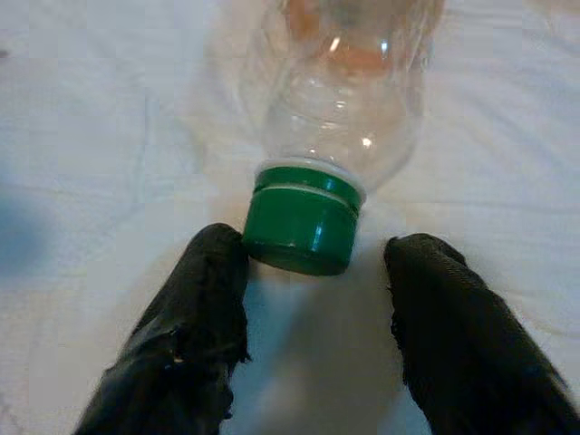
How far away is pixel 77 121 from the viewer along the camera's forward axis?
0.436 feet

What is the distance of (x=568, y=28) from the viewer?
0.507 feet

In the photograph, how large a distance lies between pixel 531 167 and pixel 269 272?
97 millimetres

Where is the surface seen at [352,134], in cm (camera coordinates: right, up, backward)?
(2.2, 2.6, -12.3)

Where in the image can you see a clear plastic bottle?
[348,101]

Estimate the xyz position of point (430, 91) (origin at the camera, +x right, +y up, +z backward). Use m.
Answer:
(0.054, 0.046, -0.139)

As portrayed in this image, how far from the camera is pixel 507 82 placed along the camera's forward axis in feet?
0.47

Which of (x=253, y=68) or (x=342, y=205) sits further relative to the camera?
(x=253, y=68)

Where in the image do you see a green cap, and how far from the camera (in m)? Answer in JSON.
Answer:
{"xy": [302, 219], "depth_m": 0.092}

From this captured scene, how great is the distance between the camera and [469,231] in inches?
4.52

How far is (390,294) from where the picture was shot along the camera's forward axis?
103 millimetres

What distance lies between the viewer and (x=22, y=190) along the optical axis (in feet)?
0.39

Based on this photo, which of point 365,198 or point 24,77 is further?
point 24,77

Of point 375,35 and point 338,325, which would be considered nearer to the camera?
point 338,325

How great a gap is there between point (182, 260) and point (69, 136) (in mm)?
73

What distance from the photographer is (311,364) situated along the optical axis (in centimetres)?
9.5

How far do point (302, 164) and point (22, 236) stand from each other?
0.09m

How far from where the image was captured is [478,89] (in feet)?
0.46
